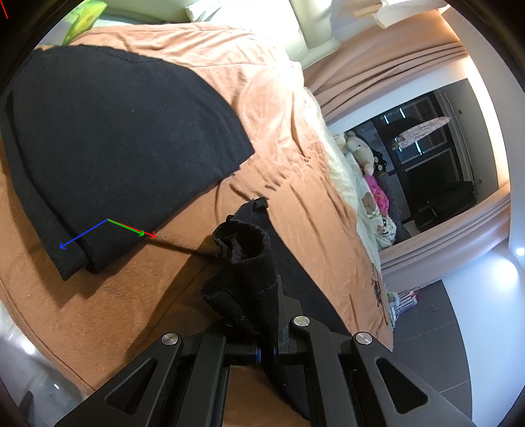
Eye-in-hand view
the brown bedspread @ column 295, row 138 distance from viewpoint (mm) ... 619
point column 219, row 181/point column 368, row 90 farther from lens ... point column 368, row 90
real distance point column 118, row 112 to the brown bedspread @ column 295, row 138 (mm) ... 589
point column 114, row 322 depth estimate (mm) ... 92
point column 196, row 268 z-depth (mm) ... 173
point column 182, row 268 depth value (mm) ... 160
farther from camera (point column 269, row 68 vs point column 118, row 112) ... point column 269, row 68
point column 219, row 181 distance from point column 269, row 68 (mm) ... 376
